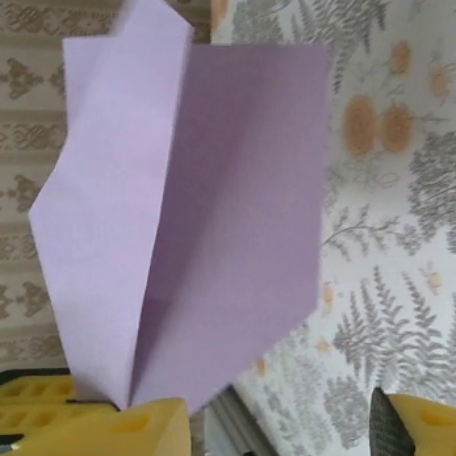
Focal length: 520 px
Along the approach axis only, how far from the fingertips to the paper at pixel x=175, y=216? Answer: 9.5 centimeters
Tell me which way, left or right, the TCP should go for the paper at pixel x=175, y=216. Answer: left
